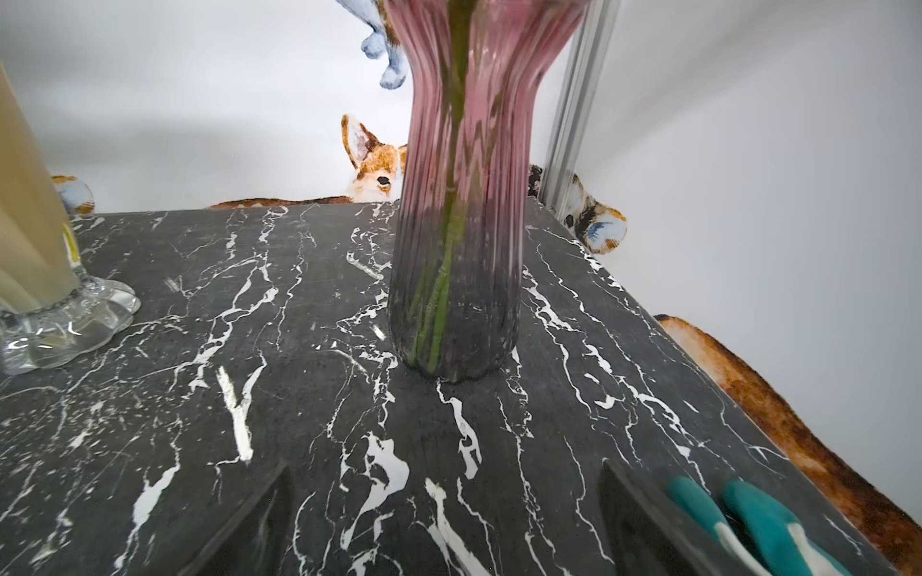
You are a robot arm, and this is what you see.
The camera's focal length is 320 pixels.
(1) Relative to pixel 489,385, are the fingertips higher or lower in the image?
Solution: lower
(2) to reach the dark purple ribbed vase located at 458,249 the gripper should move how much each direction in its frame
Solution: right by 0.5 centimeters, up by 2.6 centimeters, forward by 11.0 centimeters
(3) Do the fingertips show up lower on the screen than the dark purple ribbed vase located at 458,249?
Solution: yes
